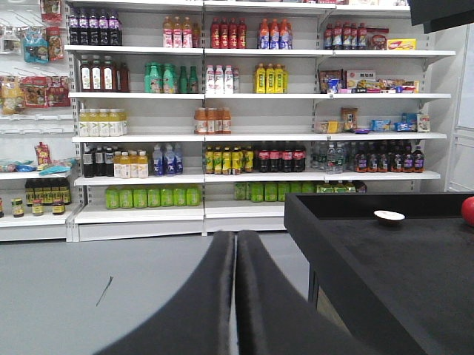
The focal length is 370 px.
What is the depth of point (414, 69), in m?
2.923
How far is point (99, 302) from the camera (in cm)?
181.4
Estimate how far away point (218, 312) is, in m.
0.072
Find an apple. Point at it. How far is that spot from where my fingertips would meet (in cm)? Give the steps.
Where the fingertips would meet: pixel (234, 257), depth: about 12.0 cm
Apple: pixel (468, 205), depth: about 99.1 cm
Forward = object depth - fingertip depth = 99.1 - 12.0 = 87.1 cm
Right of the fingertips: about 62.7 cm
Down from the fingertips: about 7.4 cm
Distance = sqrt(forward^2 + right^2 + down^2) = sqrt(87.1^2 + 62.7^2 + 7.4^2) = 107.6 cm
